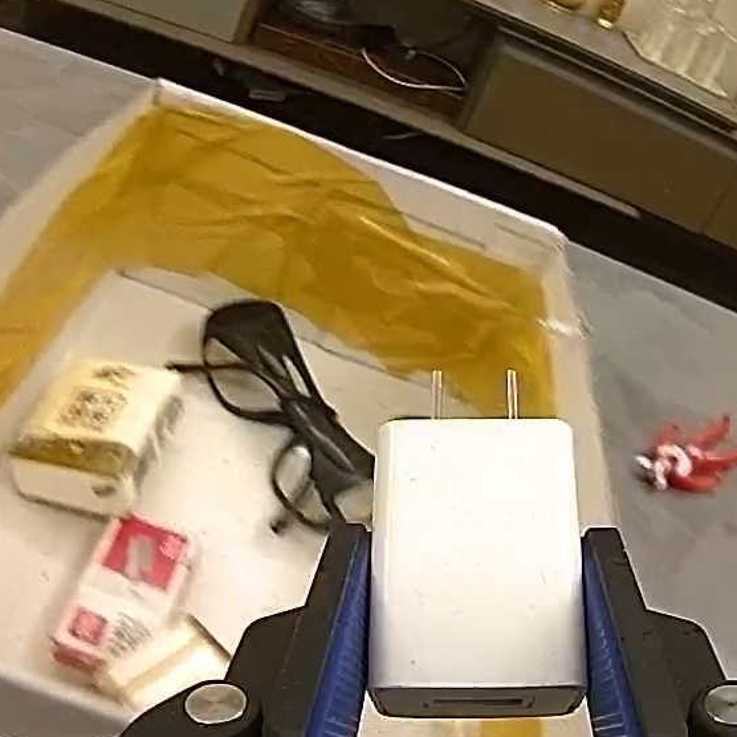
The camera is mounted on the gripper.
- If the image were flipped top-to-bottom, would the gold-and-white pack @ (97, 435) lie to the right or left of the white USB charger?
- left
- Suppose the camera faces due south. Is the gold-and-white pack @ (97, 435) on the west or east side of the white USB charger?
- east
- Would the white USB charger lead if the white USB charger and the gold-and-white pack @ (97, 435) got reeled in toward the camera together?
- yes
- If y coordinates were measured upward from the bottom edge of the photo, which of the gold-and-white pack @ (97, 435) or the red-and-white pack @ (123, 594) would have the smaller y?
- the red-and-white pack
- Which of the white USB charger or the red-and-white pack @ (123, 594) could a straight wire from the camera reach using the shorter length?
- the white USB charger
